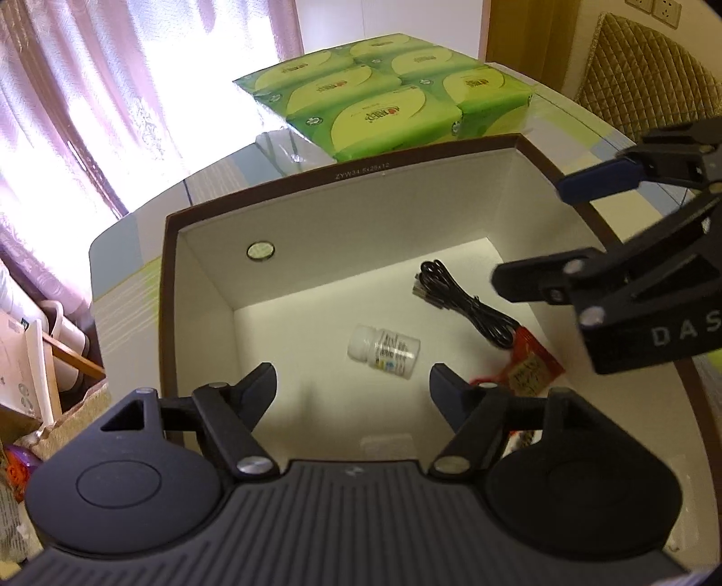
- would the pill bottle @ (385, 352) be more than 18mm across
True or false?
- true
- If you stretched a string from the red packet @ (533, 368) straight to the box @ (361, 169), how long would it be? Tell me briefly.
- Estimated: 173mm.
